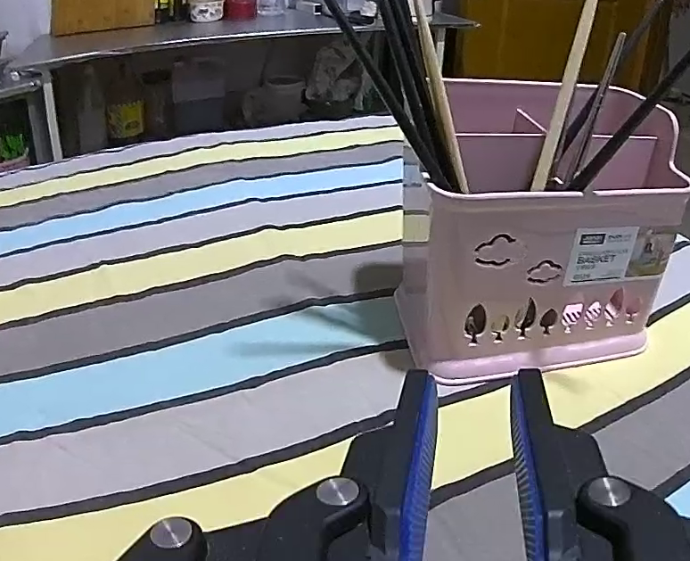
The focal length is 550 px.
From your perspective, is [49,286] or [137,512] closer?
[137,512]

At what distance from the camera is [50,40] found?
1.244m

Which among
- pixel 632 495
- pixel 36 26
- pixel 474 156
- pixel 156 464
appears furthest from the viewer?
pixel 36 26

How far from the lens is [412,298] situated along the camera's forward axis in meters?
0.311

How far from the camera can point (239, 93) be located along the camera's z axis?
1582 mm

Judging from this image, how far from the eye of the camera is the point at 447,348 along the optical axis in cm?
28.2

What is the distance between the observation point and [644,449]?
0.234 metres

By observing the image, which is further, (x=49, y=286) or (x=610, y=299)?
(x=49, y=286)

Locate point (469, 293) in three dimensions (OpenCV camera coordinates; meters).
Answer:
(0.060, 0.007, 0.263)

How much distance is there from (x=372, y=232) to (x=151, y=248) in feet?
0.567

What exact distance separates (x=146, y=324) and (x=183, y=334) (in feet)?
0.092

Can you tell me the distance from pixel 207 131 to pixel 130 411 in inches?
55.03

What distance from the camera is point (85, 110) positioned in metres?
1.337

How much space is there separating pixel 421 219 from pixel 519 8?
4.939ft

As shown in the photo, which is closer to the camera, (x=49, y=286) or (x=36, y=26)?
(x=49, y=286)

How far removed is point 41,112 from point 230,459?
3.687ft

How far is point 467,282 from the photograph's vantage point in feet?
0.848

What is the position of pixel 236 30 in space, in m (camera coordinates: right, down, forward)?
(-0.283, -0.577, 1.193)

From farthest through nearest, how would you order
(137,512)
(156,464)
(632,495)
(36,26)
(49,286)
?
(36,26)
(49,286)
(156,464)
(137,512)
(632,495)

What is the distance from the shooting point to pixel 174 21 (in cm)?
139.5

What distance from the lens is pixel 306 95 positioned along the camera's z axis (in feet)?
5.259

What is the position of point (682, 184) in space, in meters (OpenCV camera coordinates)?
(0.181, -0.052, 0.253)

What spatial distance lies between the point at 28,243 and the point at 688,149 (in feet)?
10.505
